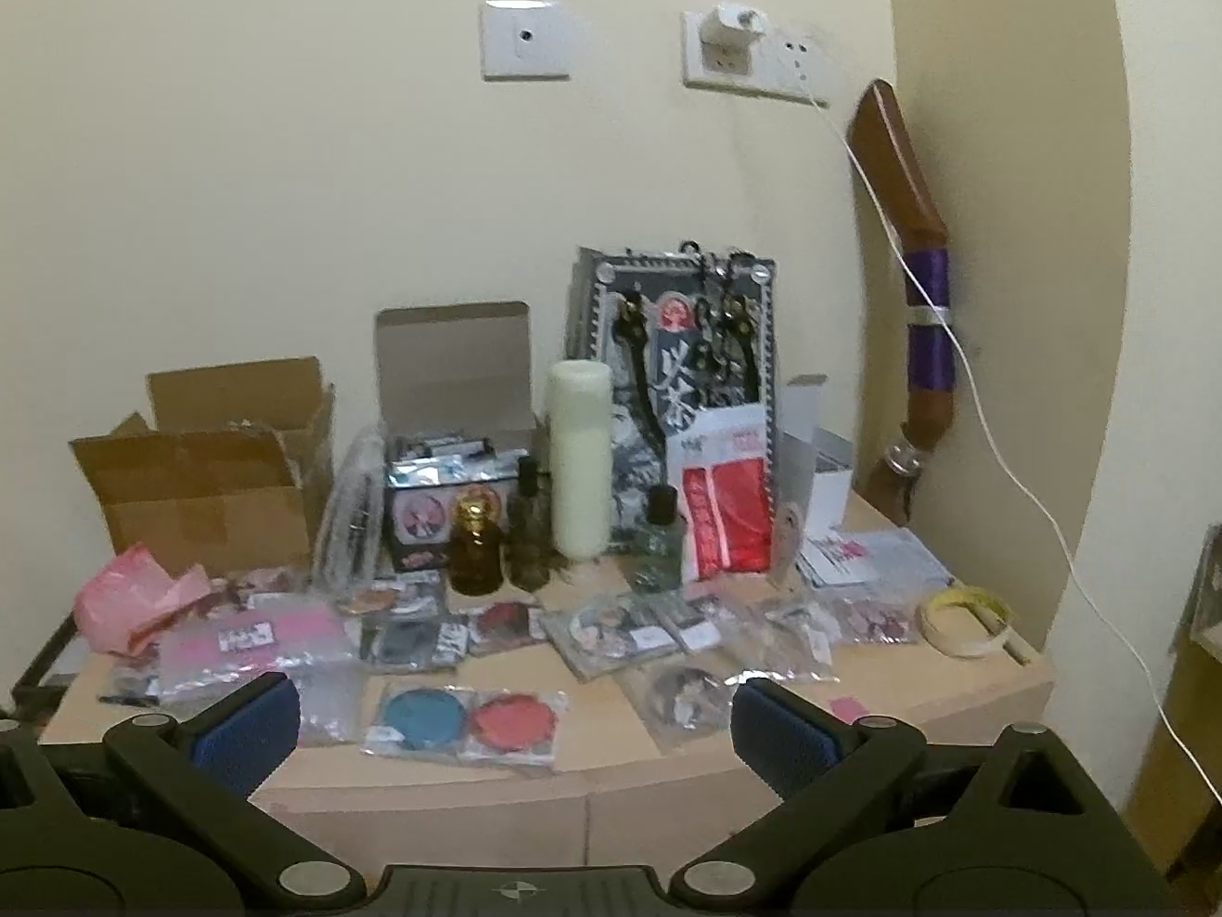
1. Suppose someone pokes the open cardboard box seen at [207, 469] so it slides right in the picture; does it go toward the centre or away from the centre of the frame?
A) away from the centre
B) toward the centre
B
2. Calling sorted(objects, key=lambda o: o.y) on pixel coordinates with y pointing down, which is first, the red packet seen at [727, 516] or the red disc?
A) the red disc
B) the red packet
B
